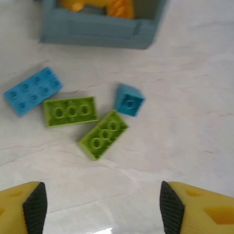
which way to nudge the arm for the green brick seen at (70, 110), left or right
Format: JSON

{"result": "left"}

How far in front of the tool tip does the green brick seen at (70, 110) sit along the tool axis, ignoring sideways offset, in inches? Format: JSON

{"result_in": 7.1}

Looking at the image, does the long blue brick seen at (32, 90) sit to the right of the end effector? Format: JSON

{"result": false}

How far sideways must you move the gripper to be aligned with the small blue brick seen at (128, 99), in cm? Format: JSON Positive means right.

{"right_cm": 3.6}

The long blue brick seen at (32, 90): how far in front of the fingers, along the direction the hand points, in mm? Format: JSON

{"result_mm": 178}

